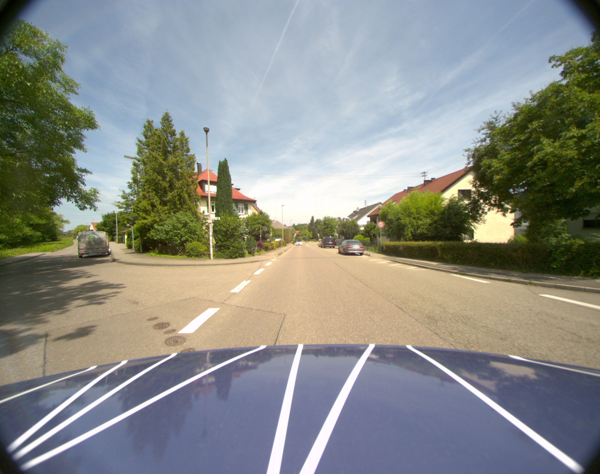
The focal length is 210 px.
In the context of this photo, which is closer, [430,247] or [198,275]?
[198,275]

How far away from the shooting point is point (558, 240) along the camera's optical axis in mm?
16109

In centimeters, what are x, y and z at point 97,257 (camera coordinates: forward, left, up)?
(1791, 1733, -157)

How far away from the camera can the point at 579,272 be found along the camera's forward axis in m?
6.96

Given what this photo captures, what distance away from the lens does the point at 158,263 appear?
12.7 m

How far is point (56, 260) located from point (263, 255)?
1677 centimetres

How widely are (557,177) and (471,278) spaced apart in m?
4.08

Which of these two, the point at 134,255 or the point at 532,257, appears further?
the point at 134,255

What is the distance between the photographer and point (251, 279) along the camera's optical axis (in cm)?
901

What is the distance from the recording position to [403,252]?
15.6 metres

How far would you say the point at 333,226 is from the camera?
6545cm

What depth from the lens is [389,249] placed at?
59.4 ft

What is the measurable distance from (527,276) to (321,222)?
63.1 metres

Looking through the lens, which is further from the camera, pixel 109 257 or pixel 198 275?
pixel 109 257

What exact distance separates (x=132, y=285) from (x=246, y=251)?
838 cm

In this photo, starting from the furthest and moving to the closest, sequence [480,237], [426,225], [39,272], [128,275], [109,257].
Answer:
1. [480,237]
2. [426,225]
3. [109,257]
4. [39,272]
5. [128,275]

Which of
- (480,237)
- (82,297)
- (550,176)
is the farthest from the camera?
(480,237)

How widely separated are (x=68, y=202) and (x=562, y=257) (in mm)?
23375

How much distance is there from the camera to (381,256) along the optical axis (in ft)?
60.4

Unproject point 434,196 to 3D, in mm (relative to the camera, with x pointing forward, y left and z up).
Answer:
(24099, -15202, 4896)

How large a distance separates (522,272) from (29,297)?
17057 mm

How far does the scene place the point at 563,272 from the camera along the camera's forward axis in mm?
7250

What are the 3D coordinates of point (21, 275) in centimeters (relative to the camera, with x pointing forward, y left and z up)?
(1024, 1360, -176)
